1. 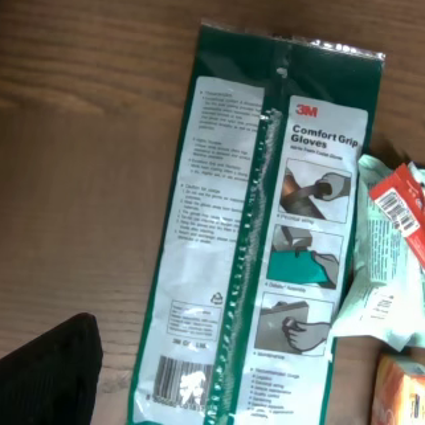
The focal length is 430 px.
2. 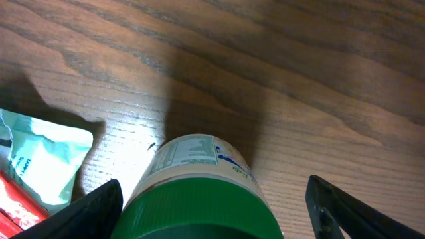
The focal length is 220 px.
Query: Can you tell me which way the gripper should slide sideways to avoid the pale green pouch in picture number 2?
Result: Right.
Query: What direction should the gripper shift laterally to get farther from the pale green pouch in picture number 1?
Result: Left.
